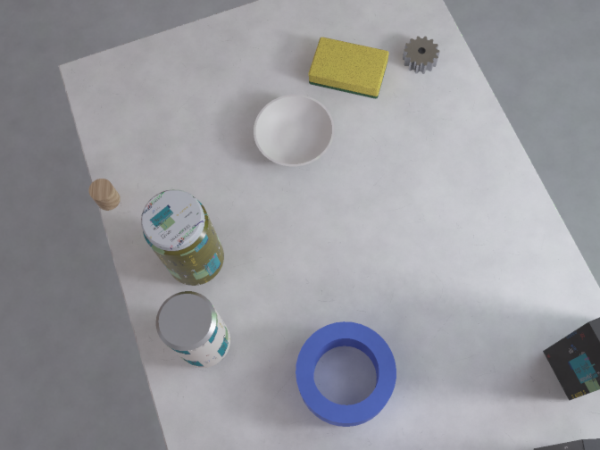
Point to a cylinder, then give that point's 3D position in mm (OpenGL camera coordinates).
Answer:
(104, 194), at (-253, 40, -902)

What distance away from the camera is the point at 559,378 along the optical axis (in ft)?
2.704

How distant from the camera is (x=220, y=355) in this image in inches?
32.73

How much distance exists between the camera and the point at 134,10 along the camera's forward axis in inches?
71.47

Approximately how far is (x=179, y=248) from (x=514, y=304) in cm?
41.8

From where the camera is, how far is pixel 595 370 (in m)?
0.722

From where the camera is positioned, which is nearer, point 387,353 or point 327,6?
point 387,353

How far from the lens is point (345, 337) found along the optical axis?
81.1 centimetres

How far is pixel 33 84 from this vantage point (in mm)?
1748

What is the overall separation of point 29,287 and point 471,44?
1206mm

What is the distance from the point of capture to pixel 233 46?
3.336ft

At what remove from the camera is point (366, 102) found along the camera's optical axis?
97.5cm

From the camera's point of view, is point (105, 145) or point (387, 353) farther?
point (105, 145)

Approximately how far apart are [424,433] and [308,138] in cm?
41.1

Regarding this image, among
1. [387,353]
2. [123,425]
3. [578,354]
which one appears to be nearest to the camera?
[578,354]

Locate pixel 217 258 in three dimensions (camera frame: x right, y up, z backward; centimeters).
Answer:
(-10.2, -4.1, -85.8)

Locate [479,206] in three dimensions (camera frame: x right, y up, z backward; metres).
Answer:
(0.236, 0.024, -0.913)

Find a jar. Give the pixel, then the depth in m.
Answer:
[182,237], 0.756 m

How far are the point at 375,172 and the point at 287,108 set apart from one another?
0.152 m
